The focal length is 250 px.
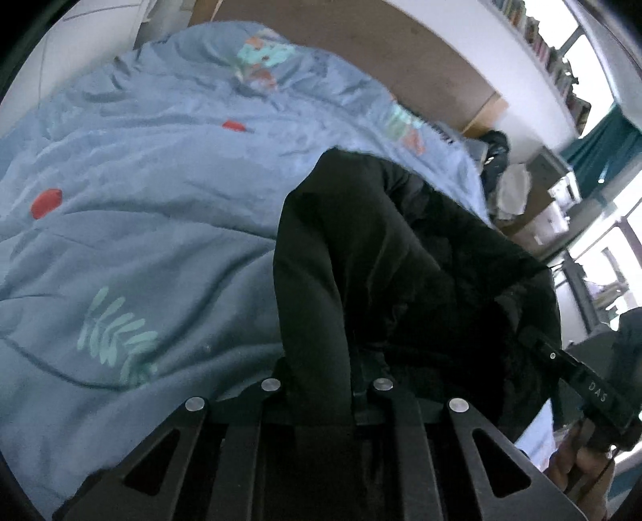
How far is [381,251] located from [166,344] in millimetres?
157

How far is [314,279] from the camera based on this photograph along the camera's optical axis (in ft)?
0.34

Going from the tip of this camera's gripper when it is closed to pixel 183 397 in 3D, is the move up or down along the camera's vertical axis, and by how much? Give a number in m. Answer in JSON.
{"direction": "down", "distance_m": 0.051}

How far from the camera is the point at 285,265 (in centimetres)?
10.9

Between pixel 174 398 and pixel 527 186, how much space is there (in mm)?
1656

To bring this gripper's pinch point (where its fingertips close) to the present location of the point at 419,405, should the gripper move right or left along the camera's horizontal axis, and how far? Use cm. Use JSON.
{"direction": "right", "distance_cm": 3.3}

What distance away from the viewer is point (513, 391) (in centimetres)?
12.7

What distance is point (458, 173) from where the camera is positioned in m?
0.78

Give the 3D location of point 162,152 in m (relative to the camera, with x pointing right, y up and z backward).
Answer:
(-0.202, 0.150, -0.231)

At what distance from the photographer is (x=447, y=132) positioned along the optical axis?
0.84 metres

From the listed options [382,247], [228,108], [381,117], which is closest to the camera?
[382,247]

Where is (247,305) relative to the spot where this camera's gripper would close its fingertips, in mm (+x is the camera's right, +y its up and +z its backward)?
(-63, 7, -63)

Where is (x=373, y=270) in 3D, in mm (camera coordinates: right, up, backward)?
(23, 1, -118)

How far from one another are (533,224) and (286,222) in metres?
1.60

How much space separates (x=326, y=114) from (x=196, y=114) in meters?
0.36

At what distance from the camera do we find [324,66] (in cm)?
60.0

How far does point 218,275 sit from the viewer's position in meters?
0.20

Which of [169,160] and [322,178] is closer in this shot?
[322,178]

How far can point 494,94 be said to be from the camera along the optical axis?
773 mm

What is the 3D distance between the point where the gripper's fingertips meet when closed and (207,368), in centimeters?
9.2

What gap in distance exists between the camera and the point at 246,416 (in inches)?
2.44

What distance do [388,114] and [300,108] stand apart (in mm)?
336

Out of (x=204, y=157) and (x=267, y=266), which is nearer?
(x=267, y=266)

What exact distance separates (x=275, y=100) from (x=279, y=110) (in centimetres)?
5.5

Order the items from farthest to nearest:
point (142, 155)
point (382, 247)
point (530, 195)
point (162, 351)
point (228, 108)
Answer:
point (530, 195) → point (228, 108) → point (142, 155) → point (162, 351) → point (382, 247)

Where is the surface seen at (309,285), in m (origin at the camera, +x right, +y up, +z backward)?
(-0.006, -0.005, -0.101)
